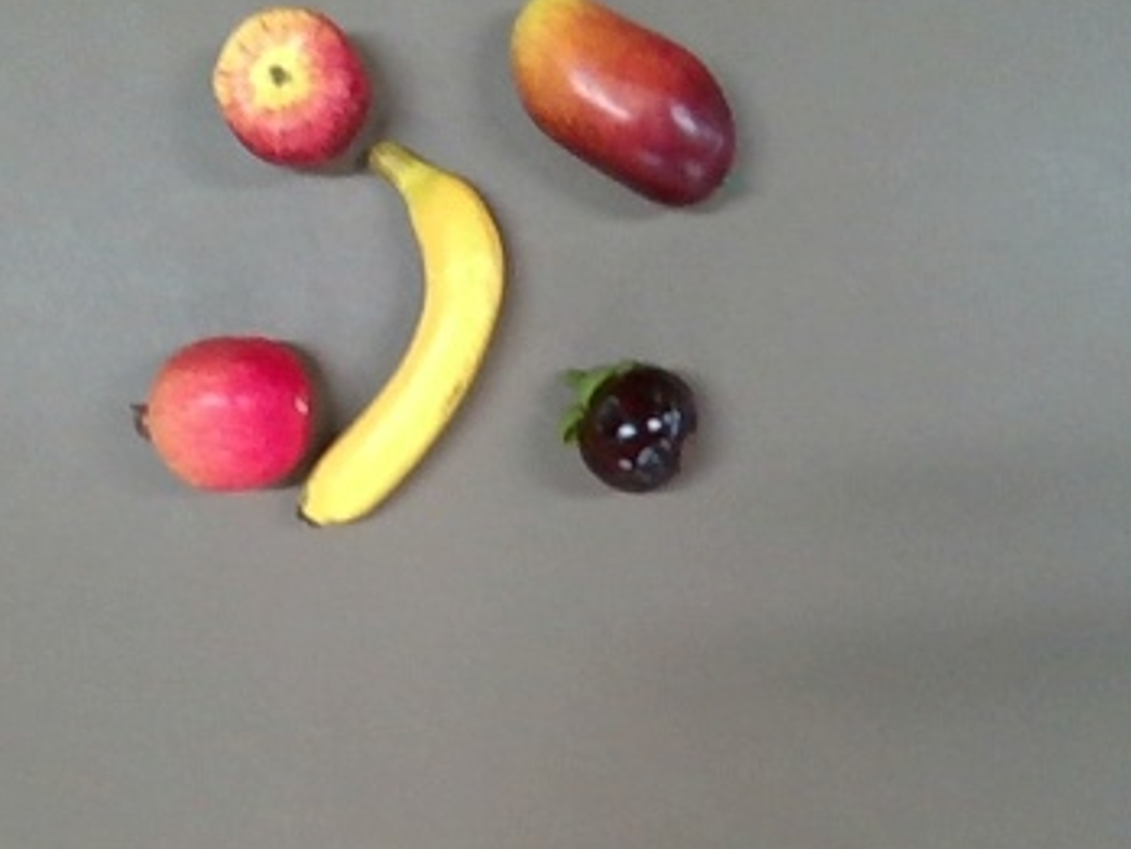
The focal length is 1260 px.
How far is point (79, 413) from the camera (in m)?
0.663
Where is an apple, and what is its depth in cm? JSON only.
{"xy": [293, 89], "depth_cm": 56.7}
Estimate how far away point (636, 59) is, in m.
0.559
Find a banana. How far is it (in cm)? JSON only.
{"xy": [426, 332], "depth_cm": 60.8}
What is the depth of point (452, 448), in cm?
64.8
